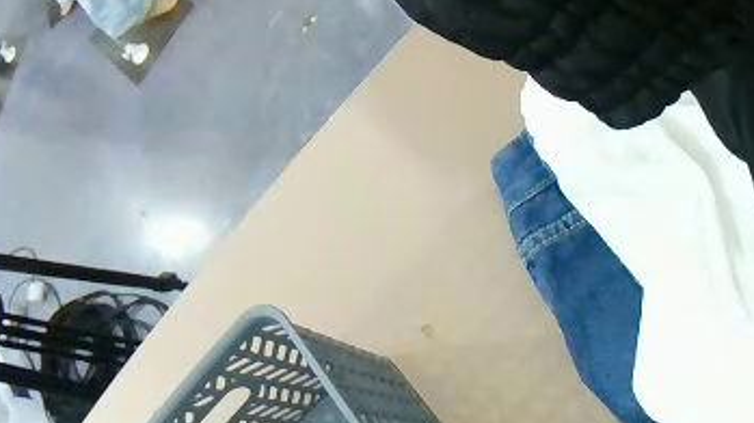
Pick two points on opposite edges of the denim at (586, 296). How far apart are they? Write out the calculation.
Actual size ≈ 4.9 cm
Edge pixels: (553, 313), (629, 276)
Size in pixels = √((629 − 553)² + (313 − 276)²) = 85 px
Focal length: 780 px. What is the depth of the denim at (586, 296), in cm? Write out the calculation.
Distance = focal length × actual size ÷ size in pixels = 780 × 4.9 ÷ 85 = 45.0 cm
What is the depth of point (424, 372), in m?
0.52
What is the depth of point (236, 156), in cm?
179.8
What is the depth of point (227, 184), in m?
1.79
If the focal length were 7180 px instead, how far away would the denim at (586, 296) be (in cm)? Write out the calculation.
Distance = focal length × actual size ÷ size in pixels = 7180 × 4.9 ÷ 85 = 413.9 cm
